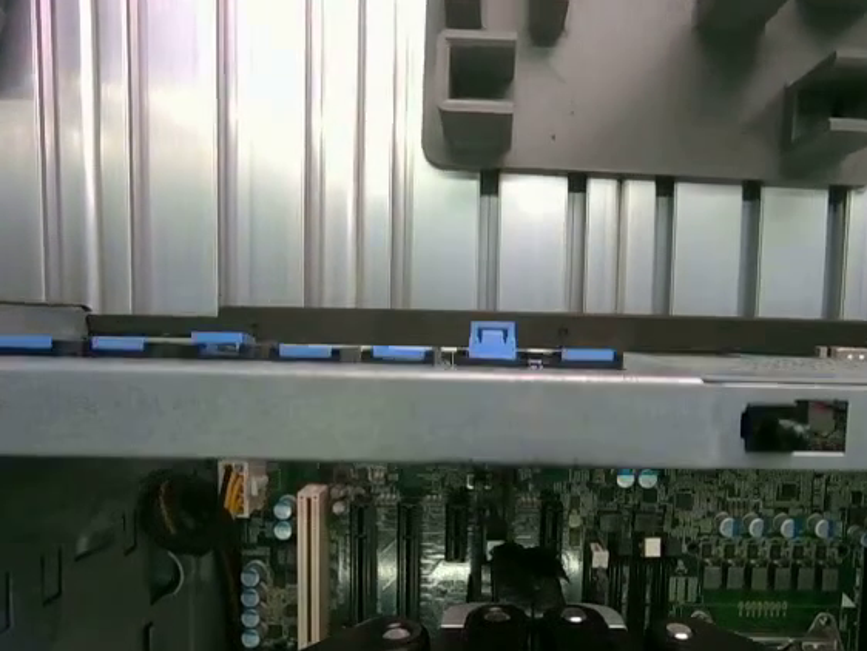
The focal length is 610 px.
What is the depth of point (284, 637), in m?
0.27
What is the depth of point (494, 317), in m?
0.26
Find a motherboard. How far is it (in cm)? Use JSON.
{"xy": [756, 554], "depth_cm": 26.3}
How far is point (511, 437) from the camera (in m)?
0.11
